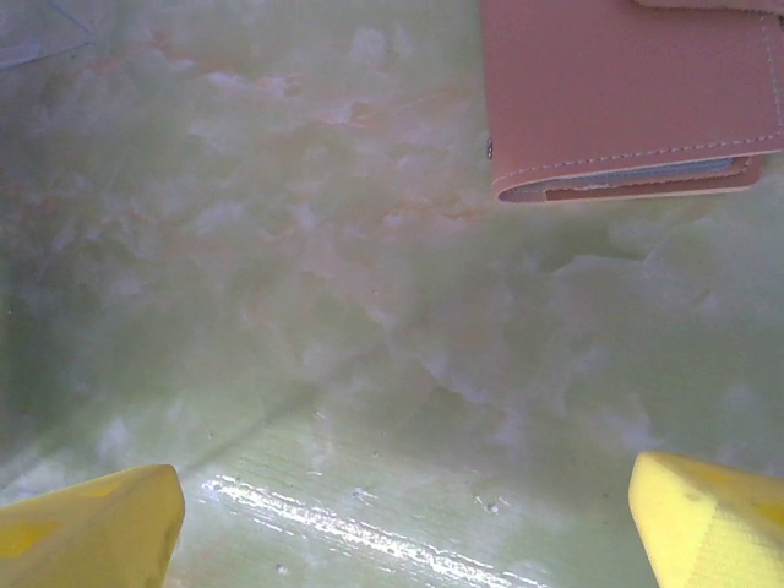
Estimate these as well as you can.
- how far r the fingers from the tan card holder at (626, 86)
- 0.119 m.
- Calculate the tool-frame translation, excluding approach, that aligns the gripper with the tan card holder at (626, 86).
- Right: 0.062 m / up: 0.070 m.
